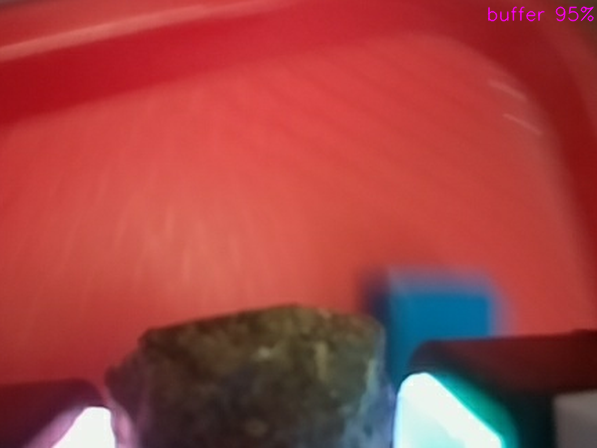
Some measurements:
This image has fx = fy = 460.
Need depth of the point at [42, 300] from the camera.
about 10.7 cm
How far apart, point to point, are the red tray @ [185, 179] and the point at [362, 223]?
about 5.2 cm
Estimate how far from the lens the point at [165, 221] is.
about 11.8 cm
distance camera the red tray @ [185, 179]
about 12.1 cm
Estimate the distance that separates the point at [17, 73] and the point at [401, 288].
about 10.9 cm
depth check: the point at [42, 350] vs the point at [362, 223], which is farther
the point at [362, 223]
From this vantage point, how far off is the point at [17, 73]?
about 10.0 cm
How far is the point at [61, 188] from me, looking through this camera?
about 11.0 cm
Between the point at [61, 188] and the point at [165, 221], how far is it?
about 2.7 cm
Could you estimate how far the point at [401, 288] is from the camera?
about 12.1 cm
